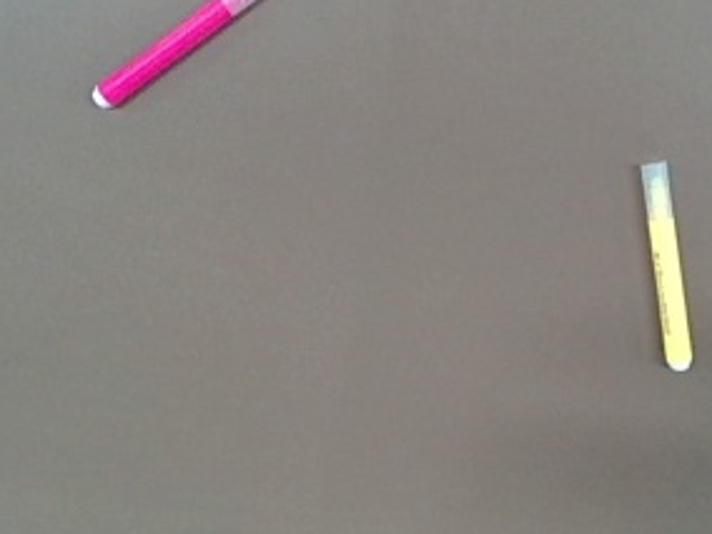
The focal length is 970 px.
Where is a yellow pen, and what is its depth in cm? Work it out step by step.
Location: (658, 181)
Opposite edges: (654, 164), (680, 368)
Size in pixels = √((680 − 654)² + (368 − 164)²) = 206 px
Physical size ≈ 13.0 cm
Depth = focal length × physical size / size in pixels = 970 × 13.0 / 206 = 61.2 cm
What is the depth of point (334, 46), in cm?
58.4
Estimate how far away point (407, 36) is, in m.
0.58
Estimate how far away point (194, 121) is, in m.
0.59
